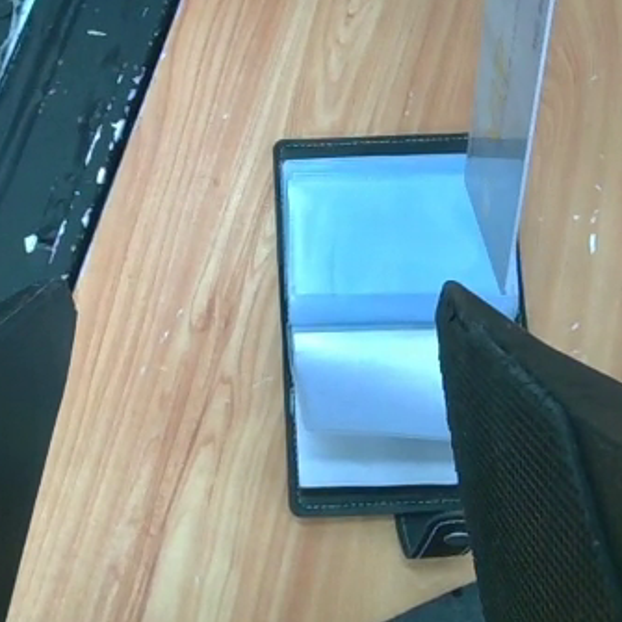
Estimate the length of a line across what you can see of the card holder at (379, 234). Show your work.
Actual span ~ 17.2 cm
Opposite edges: (394, 137), (411, 556)
Span in the image = sqrt((411 - 394)**2 + (556 - 137)**2) = 419 px
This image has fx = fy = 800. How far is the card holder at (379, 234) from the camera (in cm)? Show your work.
Depth = focal length * actual span / span in the image = 800 * 17.2 / 419 = 32.8 cm
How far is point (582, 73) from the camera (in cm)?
37.6
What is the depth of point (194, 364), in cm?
33.4
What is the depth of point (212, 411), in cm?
32.9
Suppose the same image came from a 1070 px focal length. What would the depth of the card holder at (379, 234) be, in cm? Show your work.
Depth = focal length * actual span / span in the image = 1070 * 17.2 / 419 = 43.9 cm
